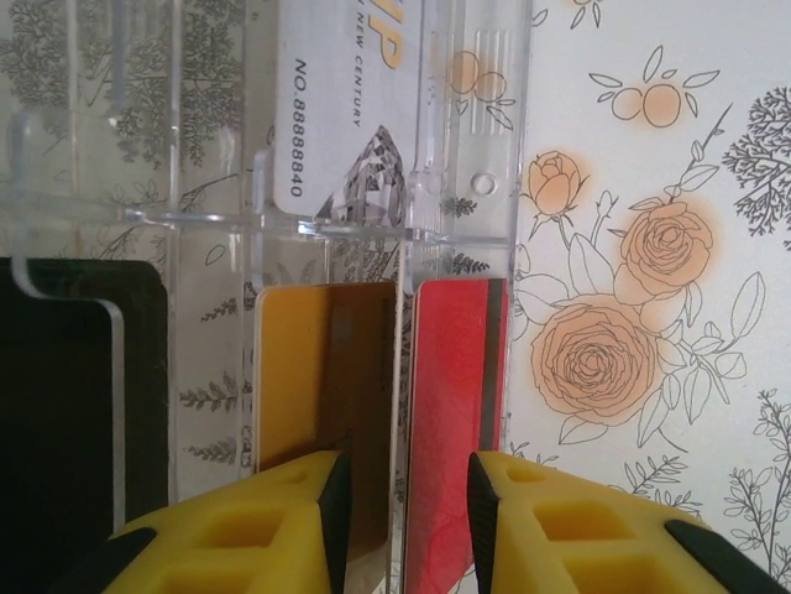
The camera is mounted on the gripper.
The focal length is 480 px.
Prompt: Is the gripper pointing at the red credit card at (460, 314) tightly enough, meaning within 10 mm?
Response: No

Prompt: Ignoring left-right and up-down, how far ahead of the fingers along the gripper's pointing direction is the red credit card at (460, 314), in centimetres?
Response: Roughly 3.7 cm

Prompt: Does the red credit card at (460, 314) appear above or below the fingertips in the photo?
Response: Above

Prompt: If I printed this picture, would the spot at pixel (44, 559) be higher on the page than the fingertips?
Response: No

